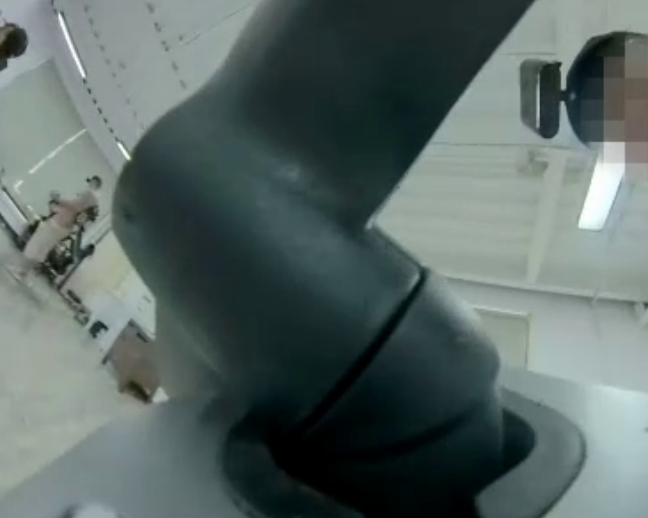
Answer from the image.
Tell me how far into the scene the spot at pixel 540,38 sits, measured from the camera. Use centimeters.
83.7
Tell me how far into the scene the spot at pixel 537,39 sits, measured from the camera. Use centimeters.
85.5
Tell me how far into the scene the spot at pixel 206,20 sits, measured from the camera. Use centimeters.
187.1
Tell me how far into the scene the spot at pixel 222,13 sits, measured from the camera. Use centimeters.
175.1
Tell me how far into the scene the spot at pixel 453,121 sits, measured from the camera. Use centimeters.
151.6
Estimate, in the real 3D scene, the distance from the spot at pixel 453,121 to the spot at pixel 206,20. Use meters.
2.364
